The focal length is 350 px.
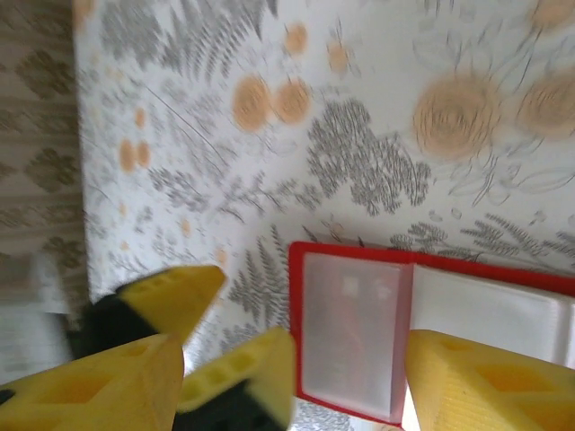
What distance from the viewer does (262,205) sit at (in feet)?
0.872

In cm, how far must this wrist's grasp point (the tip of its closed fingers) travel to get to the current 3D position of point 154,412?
3.6

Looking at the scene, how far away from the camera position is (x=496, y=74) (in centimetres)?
15.6

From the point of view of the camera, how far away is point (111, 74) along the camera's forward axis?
1.341 feet

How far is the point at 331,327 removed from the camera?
0.758 feet

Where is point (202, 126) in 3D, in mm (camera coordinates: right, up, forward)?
(-76, 77, 304)

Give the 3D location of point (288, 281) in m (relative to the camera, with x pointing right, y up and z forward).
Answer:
(-0.001, -0.048, 0.256)

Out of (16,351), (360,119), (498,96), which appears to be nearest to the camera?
(16,351)

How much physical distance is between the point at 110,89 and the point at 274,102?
274mm

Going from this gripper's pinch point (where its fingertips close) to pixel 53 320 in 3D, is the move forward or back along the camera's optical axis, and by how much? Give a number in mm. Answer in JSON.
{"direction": "forward", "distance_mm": 43}

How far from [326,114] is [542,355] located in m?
0.167

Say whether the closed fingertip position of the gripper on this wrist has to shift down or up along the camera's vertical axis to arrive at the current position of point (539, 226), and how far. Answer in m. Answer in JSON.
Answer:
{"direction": "up", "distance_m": 0.031}

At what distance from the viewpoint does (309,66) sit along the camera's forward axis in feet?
0.733

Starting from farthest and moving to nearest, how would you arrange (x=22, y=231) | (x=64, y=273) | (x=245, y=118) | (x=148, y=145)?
1. (x=64, y=273)
2. (x=22, y=231)
3. (x=148, y=145)
4. (x=245, y=118)

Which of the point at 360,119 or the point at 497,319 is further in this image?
the point at 360,119

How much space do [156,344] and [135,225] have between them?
0.364m

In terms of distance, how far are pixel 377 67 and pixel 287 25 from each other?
7.7 cm

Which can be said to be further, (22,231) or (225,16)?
(22,231)

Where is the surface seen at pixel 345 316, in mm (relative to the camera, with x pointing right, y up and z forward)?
(35, -64, 223)

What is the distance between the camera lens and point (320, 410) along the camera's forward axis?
0.250 metres

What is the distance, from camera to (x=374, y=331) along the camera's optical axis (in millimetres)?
212

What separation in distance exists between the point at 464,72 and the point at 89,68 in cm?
46.3

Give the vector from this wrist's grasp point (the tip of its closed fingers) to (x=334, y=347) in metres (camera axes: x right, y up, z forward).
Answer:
(0.028, -0.052, 0.138)

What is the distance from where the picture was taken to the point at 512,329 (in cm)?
16.3

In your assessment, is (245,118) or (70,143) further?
(70,143)

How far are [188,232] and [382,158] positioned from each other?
21.1 cm

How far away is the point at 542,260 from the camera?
0.153 meters
